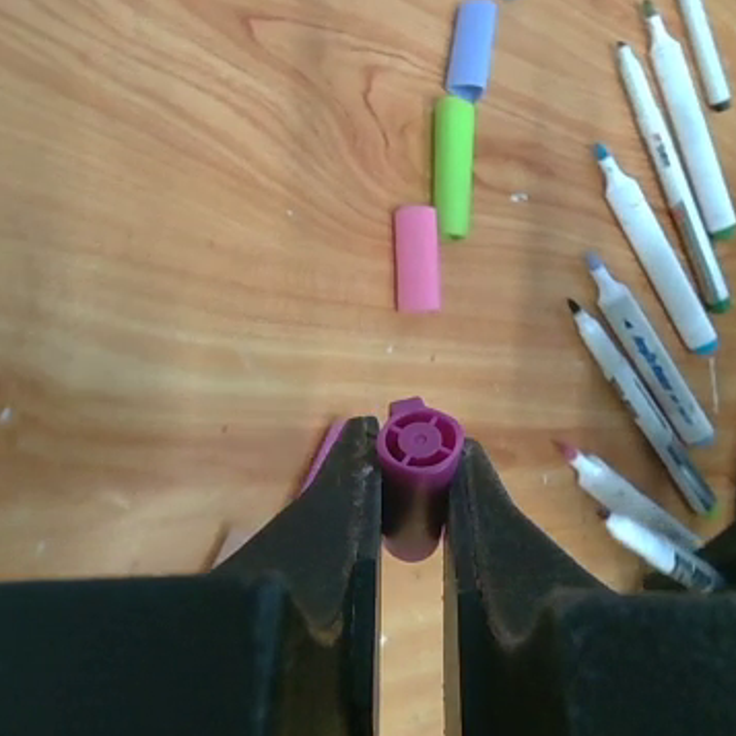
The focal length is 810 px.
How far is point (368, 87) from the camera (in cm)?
23.2
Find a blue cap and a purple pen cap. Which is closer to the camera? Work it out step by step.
Blue cap: pixel (475, 23), depth ≈ 25.2 cm
Purple pen cap: pixel (419, 444), depth ≈ 12.1 cm
Depths: 12.1 < 25.2
Answer: purple pen cap
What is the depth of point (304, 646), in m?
0.05
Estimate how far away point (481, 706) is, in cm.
6.3
